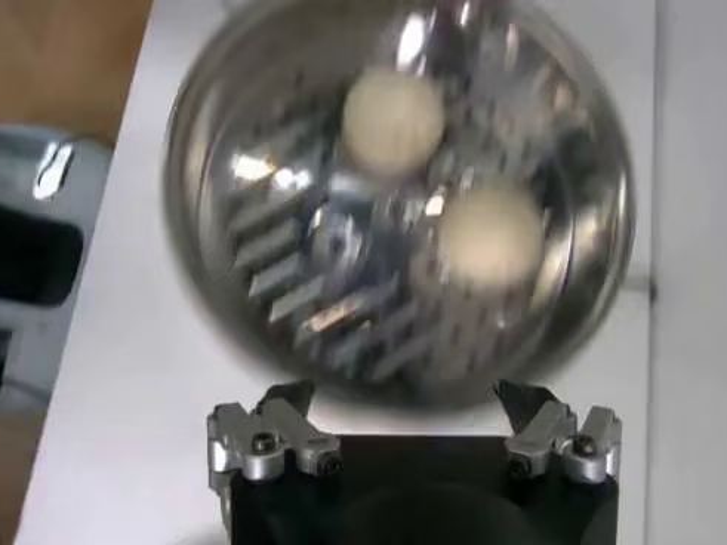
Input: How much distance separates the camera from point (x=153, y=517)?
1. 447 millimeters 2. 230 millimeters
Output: 1.
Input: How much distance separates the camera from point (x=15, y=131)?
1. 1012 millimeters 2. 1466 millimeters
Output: 1.
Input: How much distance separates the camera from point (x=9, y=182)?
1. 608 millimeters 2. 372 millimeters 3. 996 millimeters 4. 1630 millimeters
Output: 3.
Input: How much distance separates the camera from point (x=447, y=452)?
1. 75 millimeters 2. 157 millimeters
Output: 2.
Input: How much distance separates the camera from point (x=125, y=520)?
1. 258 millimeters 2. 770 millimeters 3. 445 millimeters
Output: 3.
